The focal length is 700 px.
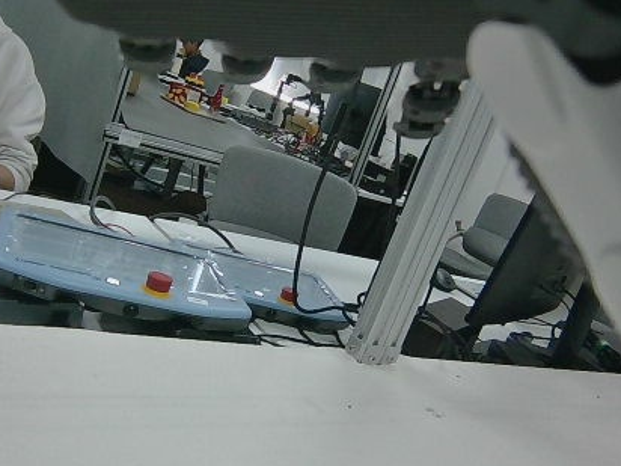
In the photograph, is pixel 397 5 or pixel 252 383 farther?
pixel 252 383

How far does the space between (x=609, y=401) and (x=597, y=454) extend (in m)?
0.256

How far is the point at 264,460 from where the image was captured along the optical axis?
1.851 ft

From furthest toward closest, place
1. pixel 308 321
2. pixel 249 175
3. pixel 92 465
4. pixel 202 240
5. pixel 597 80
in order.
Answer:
1. pixel 249 175
2. pixel 202 240
3. pixel 308 321
4. pixel 92 465
5. pixel 597 80

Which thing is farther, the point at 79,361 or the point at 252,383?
the point at 252,383

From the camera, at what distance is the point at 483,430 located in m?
0.802

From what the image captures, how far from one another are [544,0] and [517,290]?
1.220 metres

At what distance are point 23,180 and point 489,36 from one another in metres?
1.434

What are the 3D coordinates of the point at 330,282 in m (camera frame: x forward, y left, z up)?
(1.461, -0.042, -0.104)

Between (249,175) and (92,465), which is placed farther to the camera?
(249,175)

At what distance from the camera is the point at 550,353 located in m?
1.340

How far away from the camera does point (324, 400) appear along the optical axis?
71.4 centimetres

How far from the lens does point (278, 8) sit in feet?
0.283

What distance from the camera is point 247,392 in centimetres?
66.2

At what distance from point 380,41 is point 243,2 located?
19 millimetres

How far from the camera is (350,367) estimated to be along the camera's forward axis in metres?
0.821

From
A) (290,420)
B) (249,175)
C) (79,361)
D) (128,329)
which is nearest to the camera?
(79,361)

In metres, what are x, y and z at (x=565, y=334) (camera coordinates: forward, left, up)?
(1.347, -0.480, -0.190)

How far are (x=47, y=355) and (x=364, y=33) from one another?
1.839 ft

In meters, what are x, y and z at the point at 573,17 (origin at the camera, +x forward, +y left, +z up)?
(0.070, -0.026, 0.021)

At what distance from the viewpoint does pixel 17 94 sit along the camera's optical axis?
1453 mm

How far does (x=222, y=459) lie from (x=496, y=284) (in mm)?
729

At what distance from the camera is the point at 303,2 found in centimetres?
8.5
